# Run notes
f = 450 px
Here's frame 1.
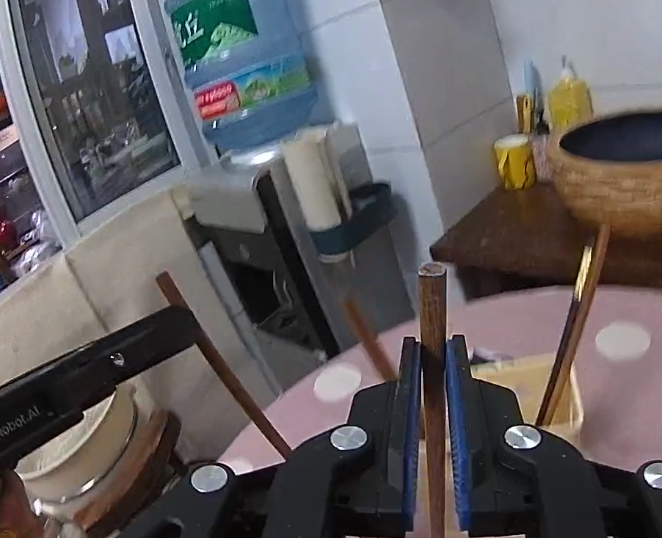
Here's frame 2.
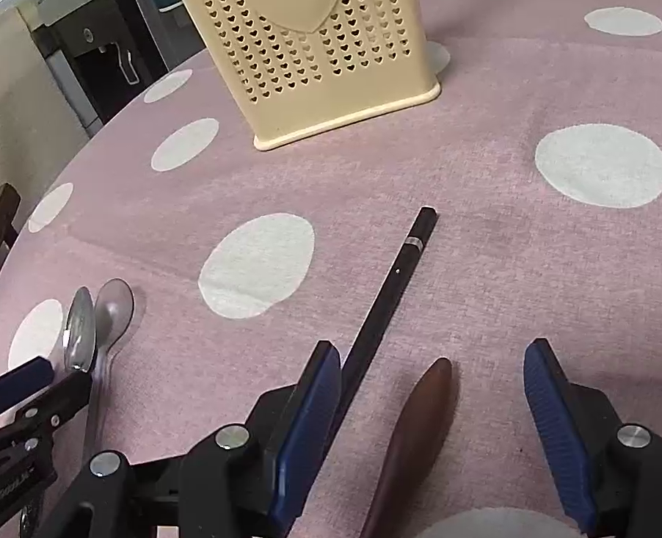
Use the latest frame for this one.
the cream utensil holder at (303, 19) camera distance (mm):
231
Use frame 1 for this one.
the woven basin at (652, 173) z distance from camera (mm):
503
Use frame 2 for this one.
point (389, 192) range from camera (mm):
228
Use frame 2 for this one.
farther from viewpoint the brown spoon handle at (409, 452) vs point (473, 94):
point (473, 94)
